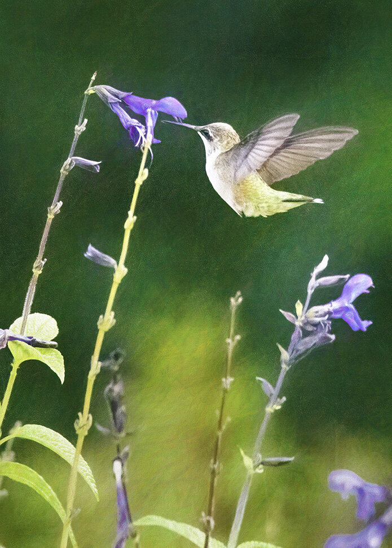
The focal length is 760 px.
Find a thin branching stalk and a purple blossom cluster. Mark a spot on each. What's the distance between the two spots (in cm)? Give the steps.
Thin branching stalk: at (220, 424), depth ≈ 32.3 cm
Purple blossom cluster: at (139, 109), depth ≈ 35.0 cm
Gap in the image plane ≈ 14.5 cm
Depth gap = 35.0 - 32.3 = 2.7 cm
Total distance = √(gap in the image plane² + depth gap²) = √(14.5² + 2.7²) = 14.7 cm
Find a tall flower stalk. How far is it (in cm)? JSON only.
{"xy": [102, 329], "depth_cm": 29.6}
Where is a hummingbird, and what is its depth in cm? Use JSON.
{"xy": [263, 161], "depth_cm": 35.1}
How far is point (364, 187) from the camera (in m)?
0.37
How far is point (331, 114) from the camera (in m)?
0.37
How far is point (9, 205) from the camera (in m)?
0.36
